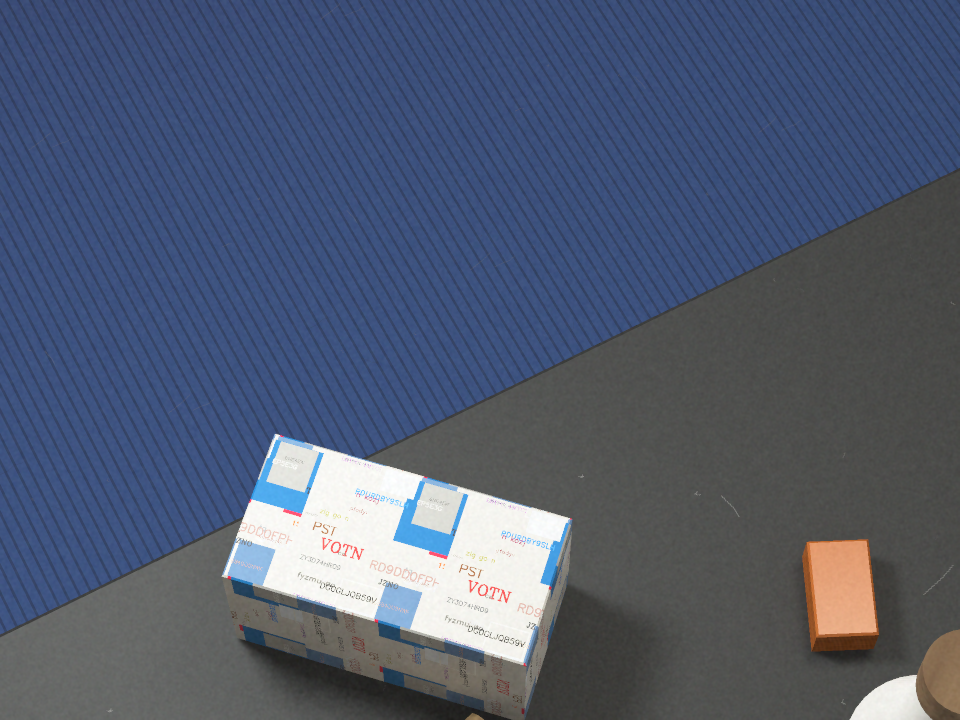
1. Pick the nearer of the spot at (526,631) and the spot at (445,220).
The spot at (526,631)
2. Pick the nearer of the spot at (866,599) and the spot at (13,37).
The spot at (866,599)
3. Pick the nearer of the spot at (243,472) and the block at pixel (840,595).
The block at pixel (840,595)
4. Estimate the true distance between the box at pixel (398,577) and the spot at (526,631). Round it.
About 6 centimeters
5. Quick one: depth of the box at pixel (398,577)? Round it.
About 107 centimeters
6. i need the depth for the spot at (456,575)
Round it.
About 107 centimeters
